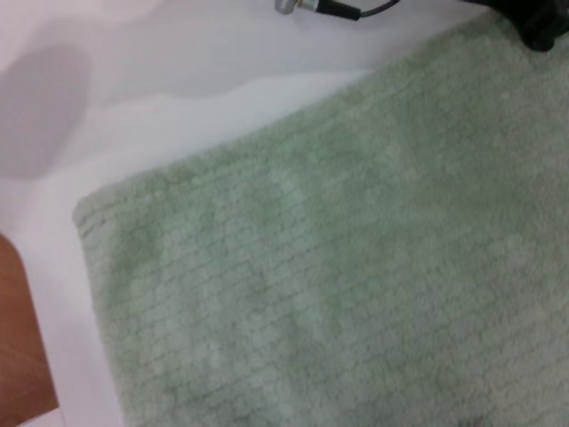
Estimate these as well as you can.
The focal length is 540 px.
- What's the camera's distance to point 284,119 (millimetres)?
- About 308 mm.
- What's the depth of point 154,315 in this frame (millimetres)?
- About 287 mm.
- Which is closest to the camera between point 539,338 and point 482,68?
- Point 539,338.
